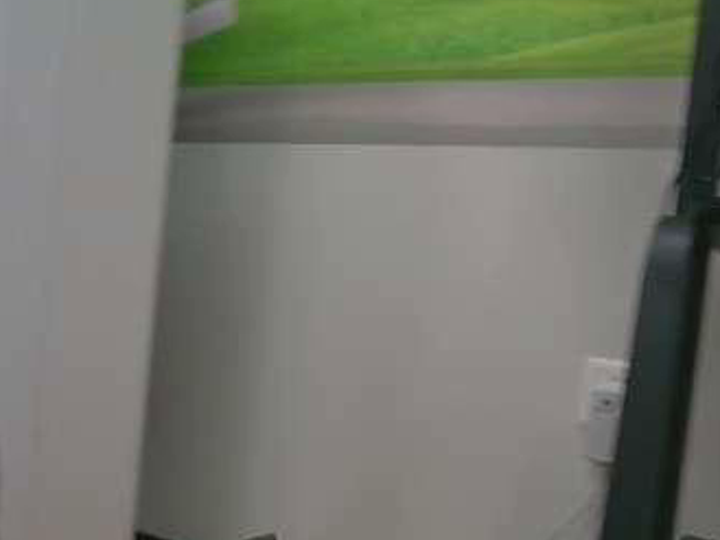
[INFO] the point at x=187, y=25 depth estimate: 54.7 inches.
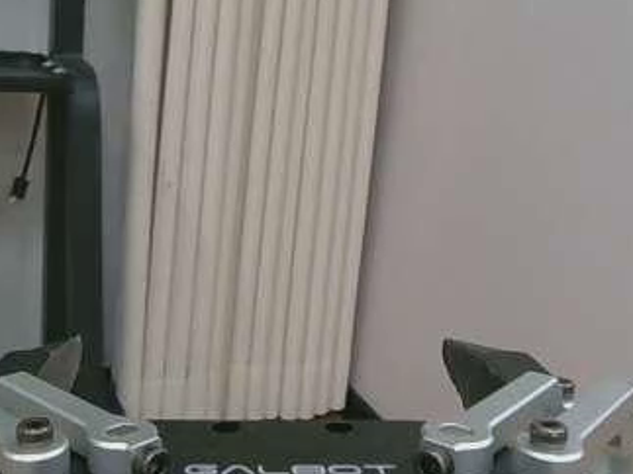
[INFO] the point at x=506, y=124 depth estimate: 37.7 inches.
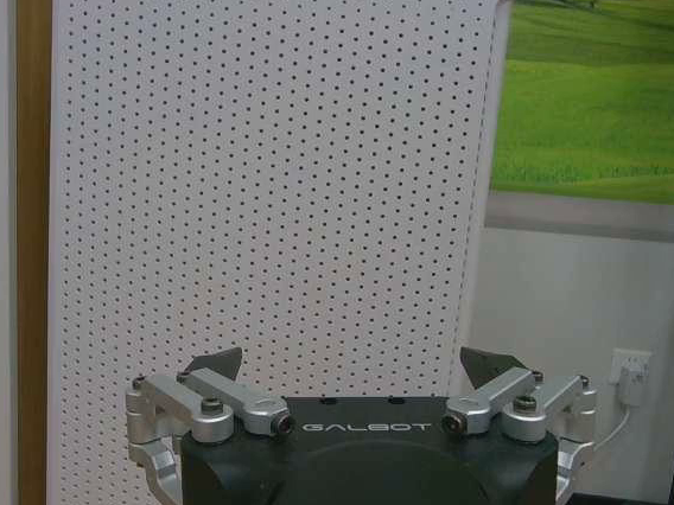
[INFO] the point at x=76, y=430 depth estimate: 24.0 inches.
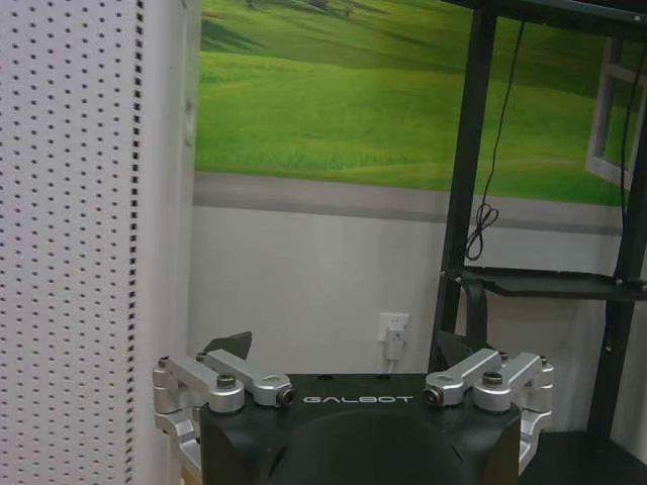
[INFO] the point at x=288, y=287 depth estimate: 40.8 inches.
